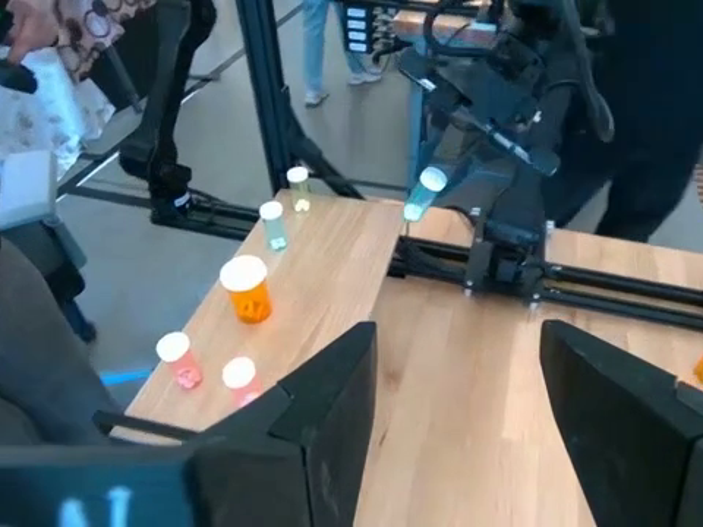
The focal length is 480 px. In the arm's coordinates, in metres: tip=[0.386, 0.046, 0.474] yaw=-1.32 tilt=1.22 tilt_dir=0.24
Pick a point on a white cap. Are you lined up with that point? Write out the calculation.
White cap: pixel (245, 271)
Going straight down, the gripper lands: below the picture
Error right in the picture ≈ -0.179 m
Error up in the picture ≈ 0.302 m
Picture right, in the arm's axes = (cos(yaw), sin(yaw)) = (cos(-1.32), sin(-1.32)) = (0.248, -0.969)
Picture up, in the arm's axes = (-sin(yaw), cos(yaw)) = (0.969, 0.248)
Move = error right × picture right + error up × picture up = -0.179 × (0.248, -0.969) + 0.302 × (0.969, 0.248) = (0.248, 0.248) m
New position = tip + move = (0.386, 0.046) + (0.248, 0.248) = (0.634, 0.294) m
Length of the move = √(0.248² + 0.248²) = 0.351 m
Lined up (within 0.02 m)? 0.351 ≥ 0.02, so no
